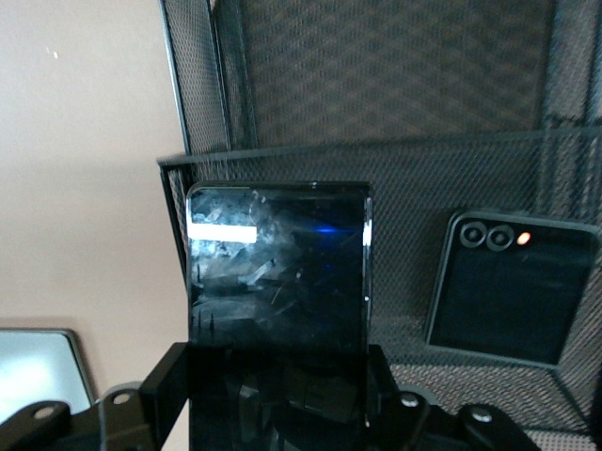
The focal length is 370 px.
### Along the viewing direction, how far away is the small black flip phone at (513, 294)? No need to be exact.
7 inches

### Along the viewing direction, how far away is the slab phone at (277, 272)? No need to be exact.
5 inches

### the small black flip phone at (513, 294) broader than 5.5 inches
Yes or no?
no

